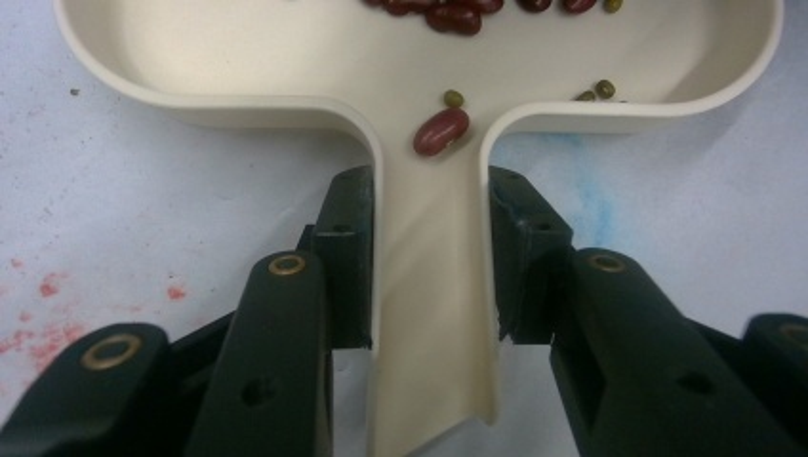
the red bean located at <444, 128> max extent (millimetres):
16
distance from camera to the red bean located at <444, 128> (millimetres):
104
